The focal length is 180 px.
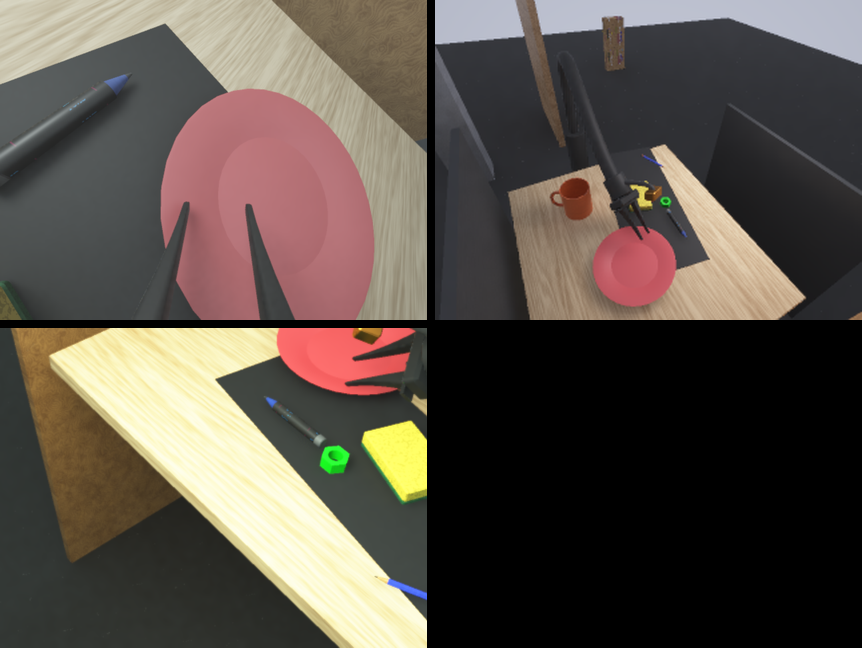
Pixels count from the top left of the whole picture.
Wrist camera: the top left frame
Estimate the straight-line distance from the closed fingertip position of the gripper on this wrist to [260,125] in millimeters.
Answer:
105

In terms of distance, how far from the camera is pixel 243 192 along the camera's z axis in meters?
0.163

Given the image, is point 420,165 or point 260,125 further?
point 420,165

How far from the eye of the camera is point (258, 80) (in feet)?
0.729

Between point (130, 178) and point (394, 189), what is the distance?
358mm

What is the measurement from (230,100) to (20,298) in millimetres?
194

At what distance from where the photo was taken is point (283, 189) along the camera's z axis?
0.181 meters

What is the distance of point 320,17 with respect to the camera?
1.101ft

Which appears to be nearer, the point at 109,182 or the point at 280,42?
the point at 109,182

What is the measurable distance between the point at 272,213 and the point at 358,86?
0.303 metres

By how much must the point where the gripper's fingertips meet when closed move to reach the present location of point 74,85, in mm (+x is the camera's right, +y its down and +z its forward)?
(-111, -90, 14)

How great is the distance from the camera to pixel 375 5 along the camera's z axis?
290mm

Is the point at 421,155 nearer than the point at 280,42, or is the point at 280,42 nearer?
the point at 280,42

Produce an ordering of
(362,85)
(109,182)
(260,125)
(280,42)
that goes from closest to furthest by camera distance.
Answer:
(109,182), (260,125), (280,42), (362,85)

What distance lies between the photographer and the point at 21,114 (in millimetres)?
121

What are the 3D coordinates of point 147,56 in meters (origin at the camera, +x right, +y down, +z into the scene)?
(-0.063, -0.099, 0.171)

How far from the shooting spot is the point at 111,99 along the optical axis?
0.137 m

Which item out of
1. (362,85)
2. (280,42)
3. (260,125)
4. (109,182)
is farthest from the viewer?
(362,85)

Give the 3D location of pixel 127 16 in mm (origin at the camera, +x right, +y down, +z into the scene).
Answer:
(-85, -143, 178)

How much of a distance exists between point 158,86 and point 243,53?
12.7 centimetres

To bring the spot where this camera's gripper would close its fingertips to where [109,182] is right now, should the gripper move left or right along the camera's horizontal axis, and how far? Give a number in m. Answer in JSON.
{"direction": "left", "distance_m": 0.078}

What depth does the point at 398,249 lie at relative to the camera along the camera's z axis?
231 mm

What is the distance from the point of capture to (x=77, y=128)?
13.1 cm

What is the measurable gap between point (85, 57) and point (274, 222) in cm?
21.7

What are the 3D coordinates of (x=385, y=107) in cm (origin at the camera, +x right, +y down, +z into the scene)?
(37.5, -11.4, 39.0)

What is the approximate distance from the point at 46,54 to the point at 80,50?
0.94 inches
